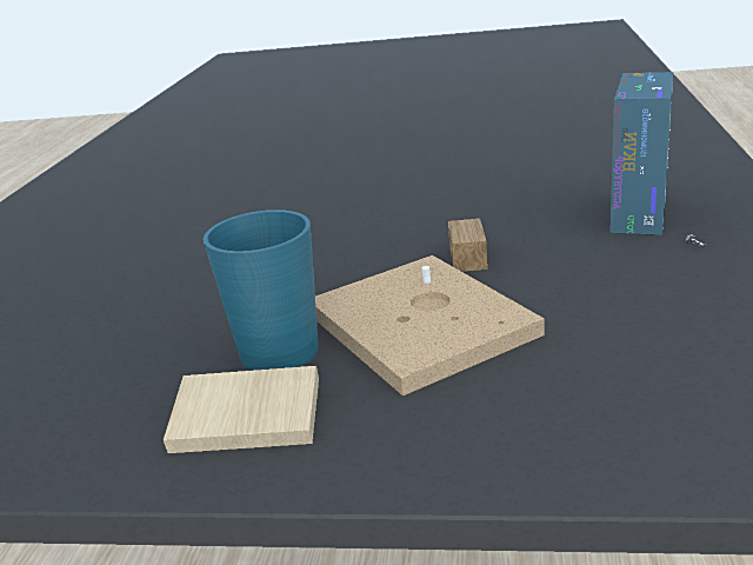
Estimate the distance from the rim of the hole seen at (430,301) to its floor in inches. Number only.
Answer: 0.3
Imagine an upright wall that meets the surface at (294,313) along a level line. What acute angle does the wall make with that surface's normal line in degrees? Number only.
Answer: 85
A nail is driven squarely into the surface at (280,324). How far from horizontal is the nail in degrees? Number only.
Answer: 5
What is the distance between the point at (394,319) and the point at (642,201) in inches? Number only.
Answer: 12.4
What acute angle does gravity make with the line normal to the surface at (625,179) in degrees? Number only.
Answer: 90
